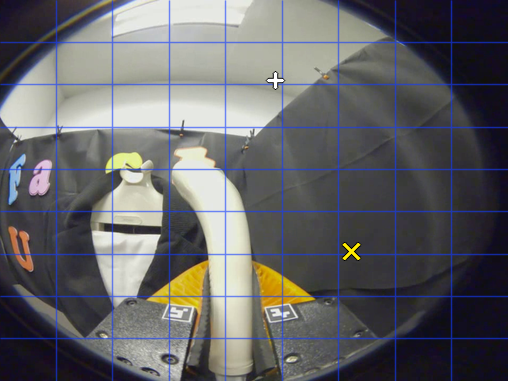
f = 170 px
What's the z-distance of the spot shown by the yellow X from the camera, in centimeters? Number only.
34.5
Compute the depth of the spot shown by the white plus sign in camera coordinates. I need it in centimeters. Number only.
140.6
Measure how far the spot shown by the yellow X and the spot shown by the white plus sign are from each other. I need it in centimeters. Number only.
182.0
